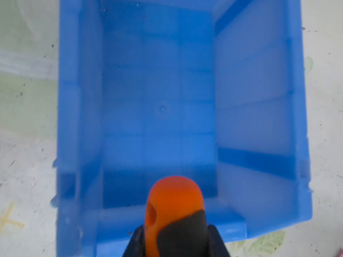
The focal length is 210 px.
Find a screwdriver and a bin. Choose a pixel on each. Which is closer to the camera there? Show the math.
Screwdriver: pixel (175, 199), depth ~ 7.3 cm
Bin: pixel (256, 86), depth ~ 17.6 cm
Depths: 7.3 < 17.6
Answer: screwdriver
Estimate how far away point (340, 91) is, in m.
0.301
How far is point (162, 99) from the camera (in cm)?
23.1
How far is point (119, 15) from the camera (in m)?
0.223
